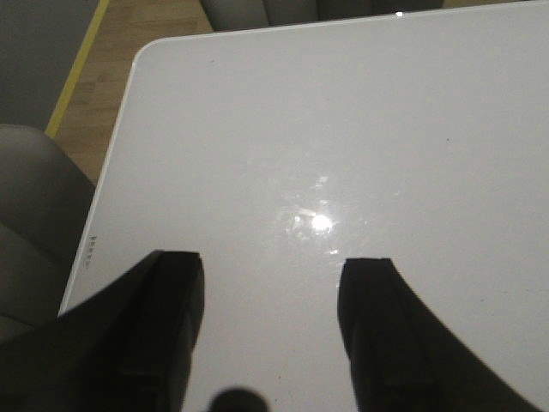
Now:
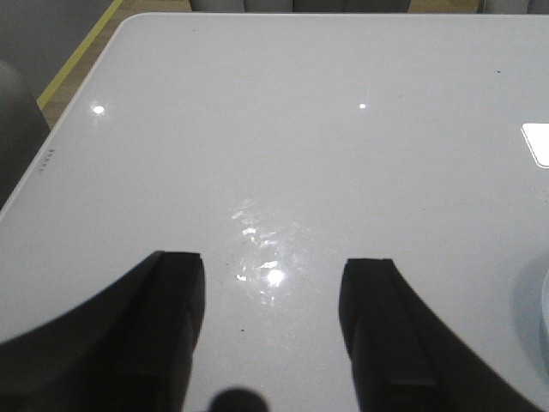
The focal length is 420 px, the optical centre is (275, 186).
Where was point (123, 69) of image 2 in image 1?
[146, 123]
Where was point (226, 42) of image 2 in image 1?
[247, 74]
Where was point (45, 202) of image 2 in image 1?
hidden
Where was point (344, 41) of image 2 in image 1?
[378, 59]
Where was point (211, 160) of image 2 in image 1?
[249, 241]
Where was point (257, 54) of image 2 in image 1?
[283, 88]
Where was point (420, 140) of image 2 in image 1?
[472, 199]
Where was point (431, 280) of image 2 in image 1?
hidden
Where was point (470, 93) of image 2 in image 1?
[528, 126]
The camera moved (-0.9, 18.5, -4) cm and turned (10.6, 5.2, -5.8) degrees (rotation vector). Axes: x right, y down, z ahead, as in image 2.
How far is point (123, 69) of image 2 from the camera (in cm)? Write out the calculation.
In image 1: (146, 123)
Lens distortion: small
Corrected for the turn = (146, 123) rotated by (-10.6, -5.2, 5.8) degrees = (108, 185)
Parallax in y = 185 - 69 = 116 px
Pixels from centre = 185 - 186 = -1 px
Depth = (focal length * move down - pixels from centre * move ahead) / parallax = (420 * 18.5 - (-1) * (-4)) / 116 = (7770 - 4) / 116 = 7766 / 116 = 66.9 cm
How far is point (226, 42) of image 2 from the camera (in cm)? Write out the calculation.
In image 1: (247, 74)
Lens distortion: small
Corrected for the turn = (247, 74) rotated by (-10.6, -5.2, 5.8) degrees = (217, 149)
Parallax in y = 149 - 42 = 107 px
Pixels from centre = 149 - 186 = -37 px
Depth = (focal length * move down - pixels from centre * move ahead) / parallax = (420 * 18.5 - (-37) * (-4)) / 107 = (7770 - 148) / 107 = 7622 / 107 = 71.2 cm
